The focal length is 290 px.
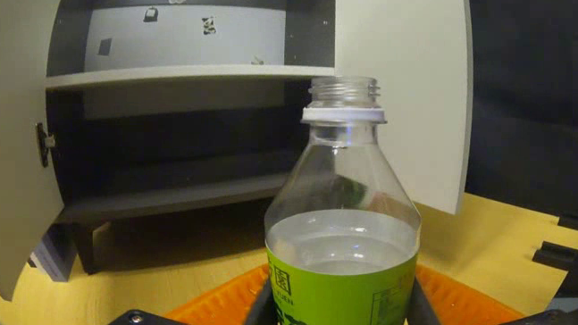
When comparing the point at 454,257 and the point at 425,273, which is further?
the point at 454,257

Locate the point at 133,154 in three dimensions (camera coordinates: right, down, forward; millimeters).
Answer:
(-341, -15, 558)

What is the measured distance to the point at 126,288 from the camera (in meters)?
0.37

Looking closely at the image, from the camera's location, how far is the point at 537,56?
81.4 cm

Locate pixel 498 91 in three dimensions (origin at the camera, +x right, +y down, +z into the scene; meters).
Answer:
(0.789, -0.303, 0.840)

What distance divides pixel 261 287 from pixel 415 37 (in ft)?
1.05

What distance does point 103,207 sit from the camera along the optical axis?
0.35 meters

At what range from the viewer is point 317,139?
0.10m

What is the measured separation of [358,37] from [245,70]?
0.17m

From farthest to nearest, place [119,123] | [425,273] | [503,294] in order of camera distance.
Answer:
[119,123], [503,294], [425,273]

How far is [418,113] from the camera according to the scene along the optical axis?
0.982 feet

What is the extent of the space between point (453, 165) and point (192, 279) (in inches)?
16.66

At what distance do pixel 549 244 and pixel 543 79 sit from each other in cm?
103.1

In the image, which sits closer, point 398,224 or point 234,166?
point 398,224

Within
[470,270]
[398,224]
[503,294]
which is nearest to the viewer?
[398,224]

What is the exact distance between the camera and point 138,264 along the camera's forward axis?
1.431 ft

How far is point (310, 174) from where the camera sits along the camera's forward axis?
9.9cm

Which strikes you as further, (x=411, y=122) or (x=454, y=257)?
(x=454, y=257)

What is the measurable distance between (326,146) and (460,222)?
0.55m

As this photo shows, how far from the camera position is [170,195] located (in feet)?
1.35

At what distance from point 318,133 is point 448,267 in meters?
0.41

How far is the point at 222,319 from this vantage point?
9.3 centimetres

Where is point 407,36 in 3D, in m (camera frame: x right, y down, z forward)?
(0.137, -0.172, 0.288)
